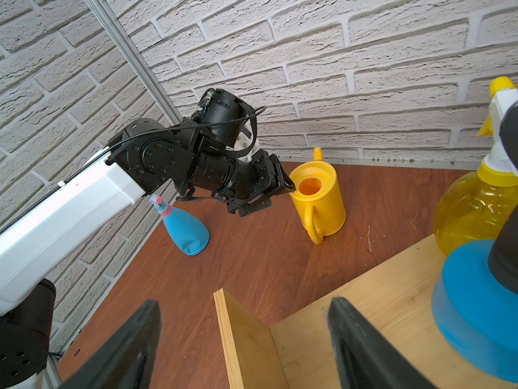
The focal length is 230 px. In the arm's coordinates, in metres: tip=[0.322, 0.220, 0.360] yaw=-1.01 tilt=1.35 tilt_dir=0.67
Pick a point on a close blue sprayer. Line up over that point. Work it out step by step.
Close blue sprayer: at (494, 320)
Where the gripper would land: below the picture
Offset right in the picture ≈ 0.138 m
Offset up in the picture ≈ 0.033 m
Picture right, in the arm's axes = (cos(yaw), sin(yaw)) = (cos(-1.01), sin(-1.01)) = (0.532, -0.847)
Picture up, in the arm's axes = (-sin(yaw), cos(yaw)) = (0.847, 0.532)
Move = offset right × picture right + offset up × picture up = 0.138 × (0.532, -0.847) + 0.033 × (0.847, 0.532) = (0.101, -0.099) m
Goal = tip + move = (0.322, 0.220) + (0.101, -0.099) = (0.423, 0.121) m
Length of the move = √(0.101² + (-0.099)²) = 0.141 m
Lined up to begin with (within 0.02 m)? 0.141 ≥ 0.02, so no
